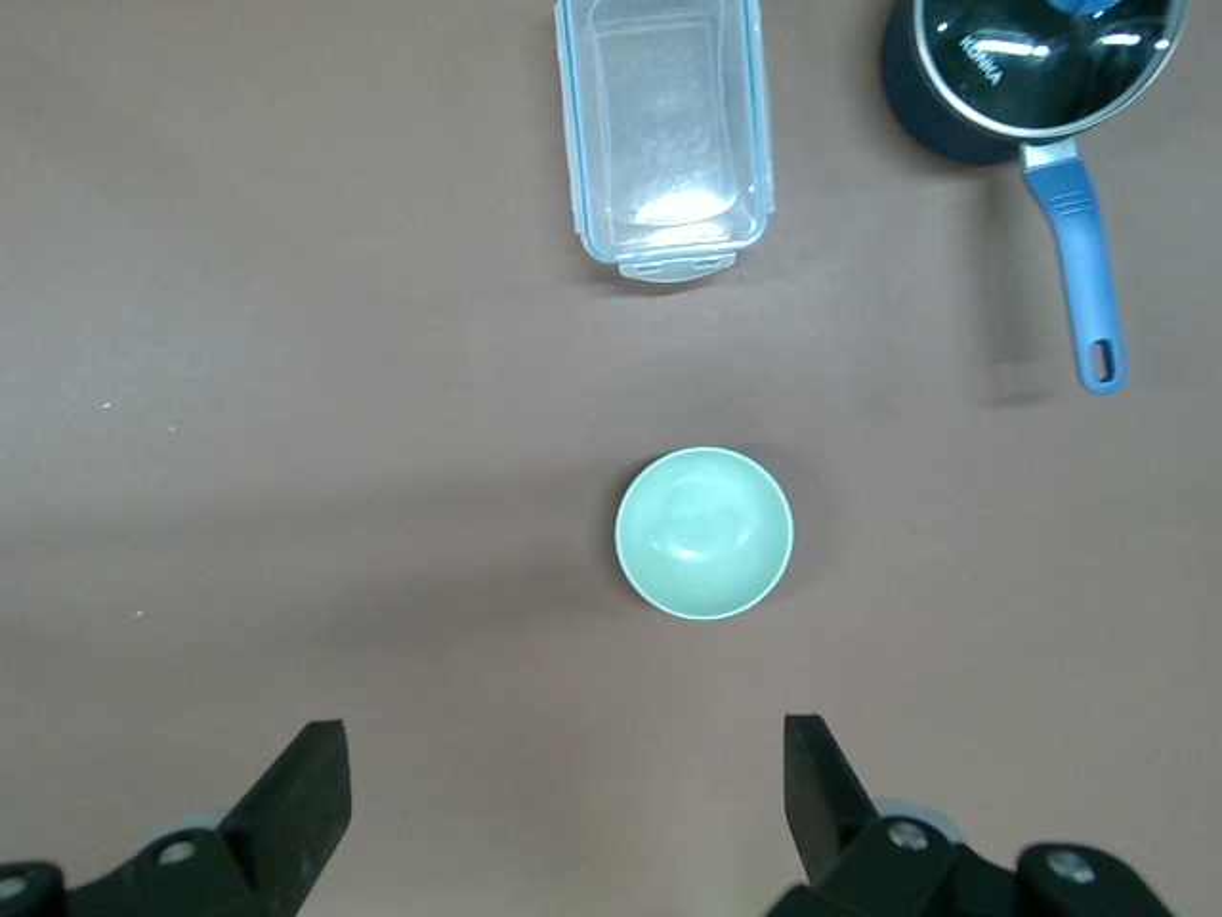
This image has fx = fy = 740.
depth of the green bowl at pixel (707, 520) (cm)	60.5
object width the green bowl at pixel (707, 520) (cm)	13.8
